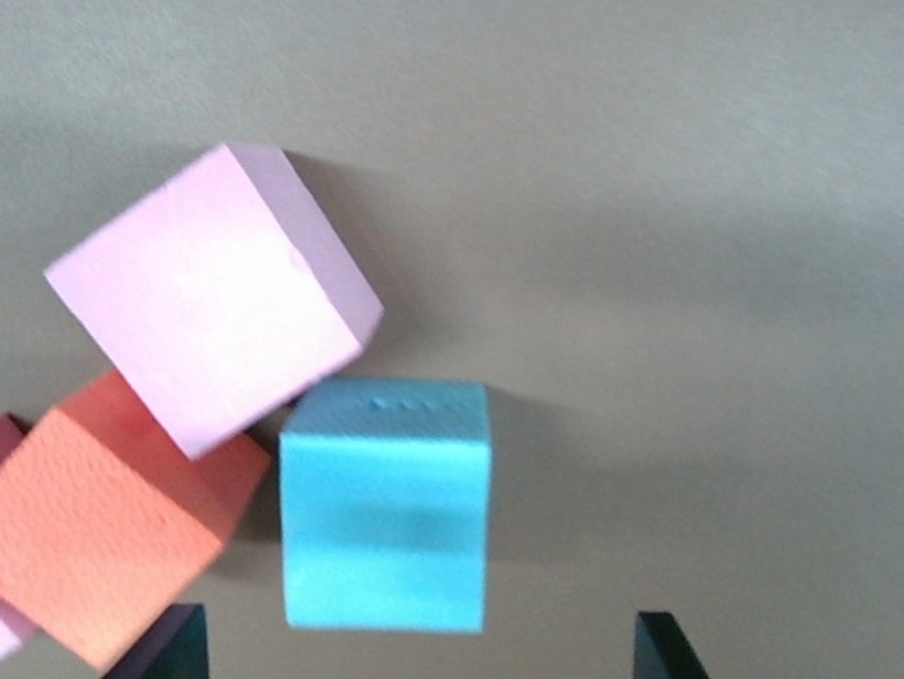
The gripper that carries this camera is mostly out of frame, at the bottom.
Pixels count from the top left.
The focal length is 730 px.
- In the direction the gripper is pointing, how far off is the pink block @ column 212, row 295?
- 1.3 in
- Along the gripper's axis, how far is the orange block @ column 94, row 513 ahead of the jaws?
- 1.7 in
- what depth is the light blue block @ column 385, row 507 at
- 8.2 in
- Up or down in the image to point at the pink block @ column 212, row 295?
- Up
- What horizontal-and-vertical displacement aligns the gripper with the light blue block @ column 385, row 507?
- Left 0.5 in and up 0.8 in
